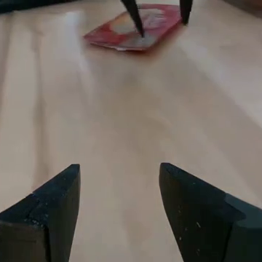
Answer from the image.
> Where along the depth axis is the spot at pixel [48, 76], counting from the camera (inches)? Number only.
11
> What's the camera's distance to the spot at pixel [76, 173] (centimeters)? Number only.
9
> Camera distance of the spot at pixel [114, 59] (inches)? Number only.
12
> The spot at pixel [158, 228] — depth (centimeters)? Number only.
16
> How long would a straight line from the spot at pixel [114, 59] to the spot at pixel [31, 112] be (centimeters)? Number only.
14
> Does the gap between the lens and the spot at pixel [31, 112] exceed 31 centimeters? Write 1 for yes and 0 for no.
0
